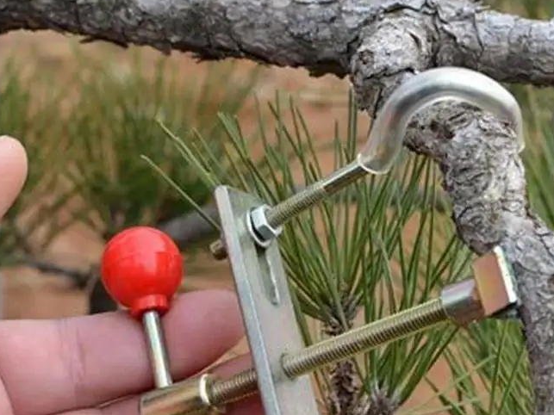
- What would you say the width of the threaded steel rod at (x=336, y=350) is in inches?
- 0.2 inches
- Work out how far the metal mounting plate is from the camera's viewpoint.
a: 18.7 inches
b: 8.8 inches
- a
